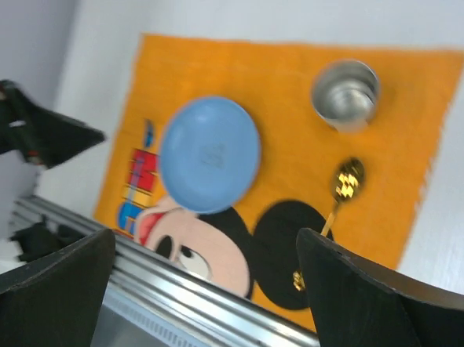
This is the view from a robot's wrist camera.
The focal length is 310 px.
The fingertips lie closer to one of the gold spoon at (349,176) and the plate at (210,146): the gold spoon.
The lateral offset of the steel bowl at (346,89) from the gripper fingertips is 7.7 inches right.
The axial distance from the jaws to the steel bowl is 12.2 inches.
